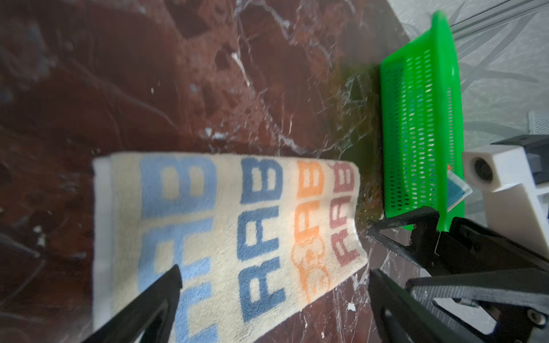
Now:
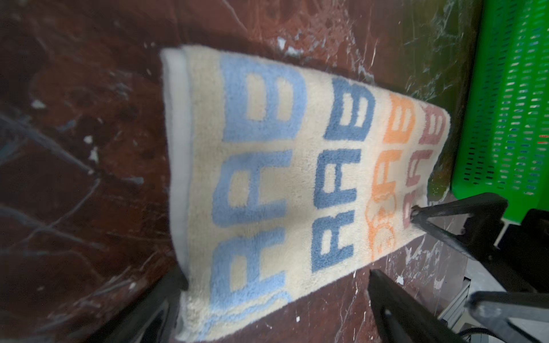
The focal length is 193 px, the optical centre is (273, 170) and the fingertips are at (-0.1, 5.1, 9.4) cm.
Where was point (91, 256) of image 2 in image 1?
[30, 330]
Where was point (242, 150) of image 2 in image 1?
[162, 224]
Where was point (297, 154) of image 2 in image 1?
[218, 219]
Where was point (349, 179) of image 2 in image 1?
[270, 231]
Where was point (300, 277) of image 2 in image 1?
[232, 329]
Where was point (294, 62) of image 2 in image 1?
[218, 144]
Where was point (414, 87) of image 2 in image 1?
[331, 142]
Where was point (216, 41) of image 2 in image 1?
[152, 139]
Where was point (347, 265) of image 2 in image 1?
[282, 309]
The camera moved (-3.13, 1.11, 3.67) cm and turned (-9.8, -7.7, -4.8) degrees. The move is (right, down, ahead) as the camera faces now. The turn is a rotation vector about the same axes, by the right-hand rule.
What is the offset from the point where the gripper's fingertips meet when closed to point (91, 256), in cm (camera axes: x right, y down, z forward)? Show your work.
In image 1: (30, 330)
Lens distortion: small
With the camera's turn undone = (30, 330) rotated by (9.8, 7.7, 4.8) degrees = (98, 250)
Parallax in x = 98 - 91 = 7 px, too small to triangulate
Estimated depth ≈ 7.8 cm
Right of the camera ≈ -7.4 cm
Down from the camera ≈ 3.2 cm
Offset = (right, down, depth) - fingertips = (-7.4, 3.2, 7.8) - (-0.1, 5.1, 9.4) = (-7.3, -1.9, -1.6) cm
Between the fingers? no
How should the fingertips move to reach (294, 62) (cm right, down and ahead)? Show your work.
In image 1: (218, 144)
Lens distortion: small
With the camera's turn undone = (218, 144) rotated by (9.8, 7.7, 4.8) degrees = (247, 107)
Parallax in x = 247 - 294 = -47 px
Pixels from centre = 247 - 273 = -26 px
Depth = (focal length * move right - pixels from centre * move ahead) / parallax = (193 * (-3.13) - (-26) * 3.67) / (-47) = (-604.09 - (-95.42)) / (-47) = -508.67 / (-47) = 10.8 cm
Right of the camera ≈ 1.2 cm
Down from the camera ≈ -5.7 cm
Offset = (right, down, depth) - fingertips = (1.2, -5.7, 10.8) - (-0.1, 5.1, 9.4) = (1.3, -10.8, 1.4) cm
Between the fingers? no
